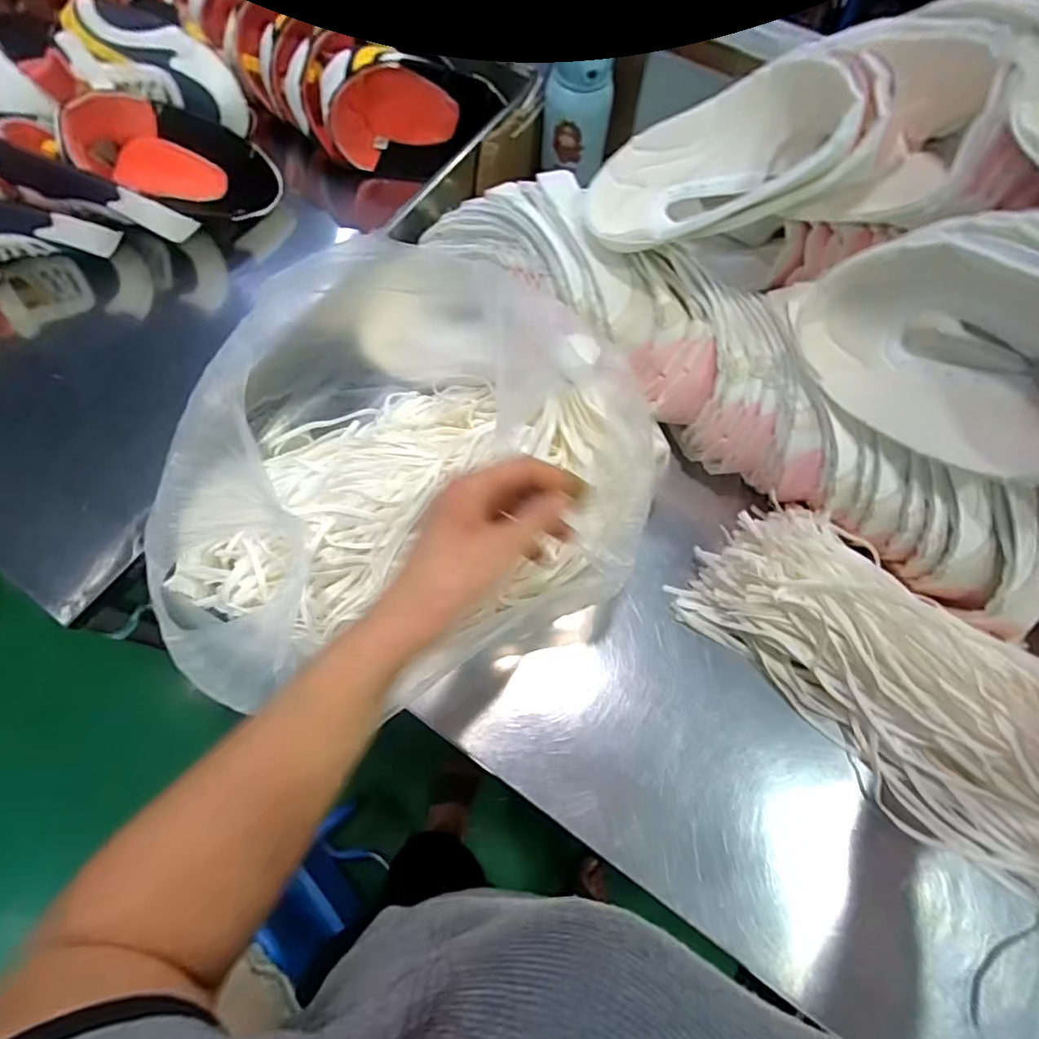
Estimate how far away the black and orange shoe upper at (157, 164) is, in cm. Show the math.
Edges: (61, 109), (278, 202)
True size ≈ 29.5 cm
Apparent size = √((278 − 61)² + (202 − 109)²) = 236 px
Focal length ≈ 560 px
Distance from the camera = focal length × true size ÷ apparent size = 560 × 29.5 ÷ 236 = 70.0 cm
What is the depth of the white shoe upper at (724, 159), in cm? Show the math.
Edges: (591, 231), (867, 83)
True size ≈ 26.8 cm
Apparent size = √((867 − 591)² + (231 − 83)²) = 313 px
Distance from the camera = focal length × true size ÷ apparent size = 560 × 26.8 ÷ 313 = 47.9 cm
